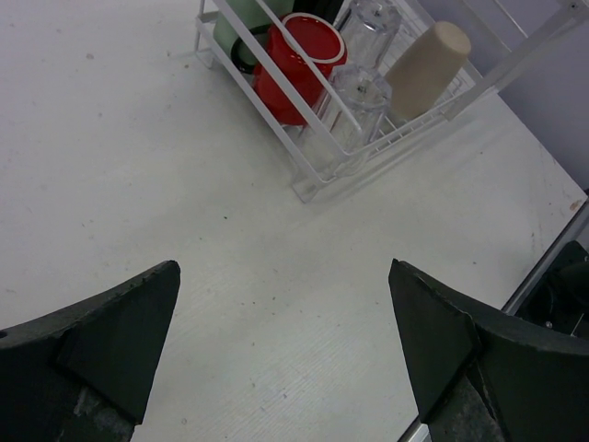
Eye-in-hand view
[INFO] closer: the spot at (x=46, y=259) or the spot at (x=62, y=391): spot at (x=62, y=391)
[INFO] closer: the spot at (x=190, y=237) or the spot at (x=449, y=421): spot at (x=449, y=421)
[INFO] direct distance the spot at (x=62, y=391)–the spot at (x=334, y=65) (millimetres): 347
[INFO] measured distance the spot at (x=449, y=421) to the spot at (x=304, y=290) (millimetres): 293
